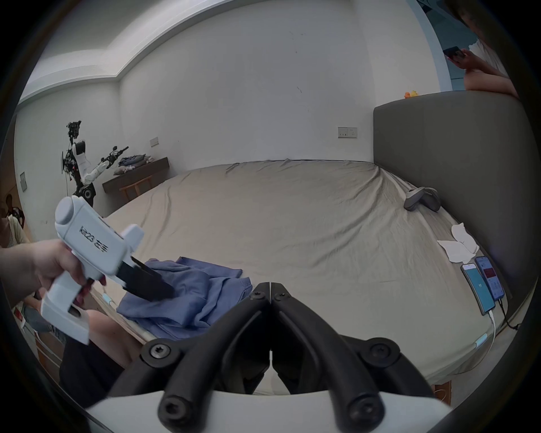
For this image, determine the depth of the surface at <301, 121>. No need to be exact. 121 centimetres
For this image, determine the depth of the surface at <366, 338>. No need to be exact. 17 centimetres
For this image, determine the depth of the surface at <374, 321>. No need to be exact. 19 centimetres
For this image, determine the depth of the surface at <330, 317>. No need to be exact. 21 centimetres
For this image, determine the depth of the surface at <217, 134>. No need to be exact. 140 centimetres
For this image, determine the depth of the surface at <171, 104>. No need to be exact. 128 centimetres
